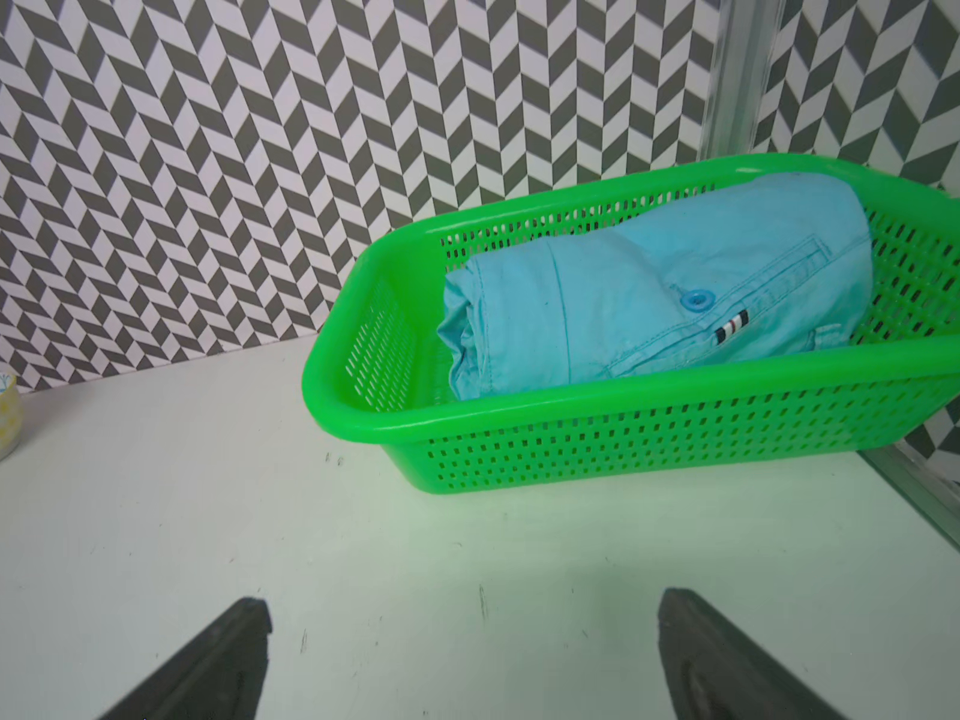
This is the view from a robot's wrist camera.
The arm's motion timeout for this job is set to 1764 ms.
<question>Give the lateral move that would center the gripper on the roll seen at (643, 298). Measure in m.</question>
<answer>right by 0.109</answer>
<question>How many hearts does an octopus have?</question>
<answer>An octopus has three hearts.</answer>
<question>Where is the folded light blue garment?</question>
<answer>In the green basket</answer>
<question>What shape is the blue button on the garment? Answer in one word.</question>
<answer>Round</answer>
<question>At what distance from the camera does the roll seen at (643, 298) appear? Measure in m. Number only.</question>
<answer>0.216</answer>
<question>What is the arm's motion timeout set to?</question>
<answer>1764 ms</answer>
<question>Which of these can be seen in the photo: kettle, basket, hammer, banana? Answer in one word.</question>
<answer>Basket</answer>
